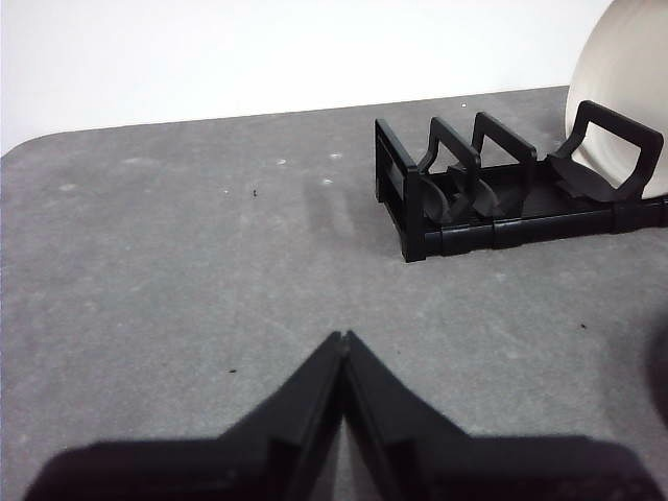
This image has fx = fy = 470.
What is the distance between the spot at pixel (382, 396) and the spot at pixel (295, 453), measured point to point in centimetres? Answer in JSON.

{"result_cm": 2.6}

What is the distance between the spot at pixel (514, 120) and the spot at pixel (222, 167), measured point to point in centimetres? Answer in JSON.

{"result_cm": 39.2}

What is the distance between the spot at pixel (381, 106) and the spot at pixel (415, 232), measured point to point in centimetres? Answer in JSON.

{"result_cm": 42.7}

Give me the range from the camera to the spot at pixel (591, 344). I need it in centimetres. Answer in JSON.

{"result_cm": 29.0}

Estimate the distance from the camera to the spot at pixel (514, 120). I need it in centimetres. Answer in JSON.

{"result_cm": 64.6}

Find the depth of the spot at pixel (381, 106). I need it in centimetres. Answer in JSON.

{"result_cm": 73.6}

